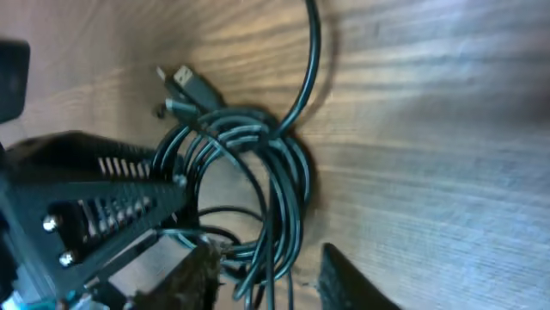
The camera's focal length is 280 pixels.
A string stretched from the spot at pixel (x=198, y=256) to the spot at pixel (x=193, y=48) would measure 0.157 m.
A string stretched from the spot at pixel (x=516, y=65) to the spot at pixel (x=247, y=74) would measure 0.125 m.
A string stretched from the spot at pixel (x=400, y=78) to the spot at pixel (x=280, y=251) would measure 0.112 m.
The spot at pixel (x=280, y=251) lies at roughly 0.164 m from the camera.
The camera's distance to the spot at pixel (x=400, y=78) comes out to 0.118 m.
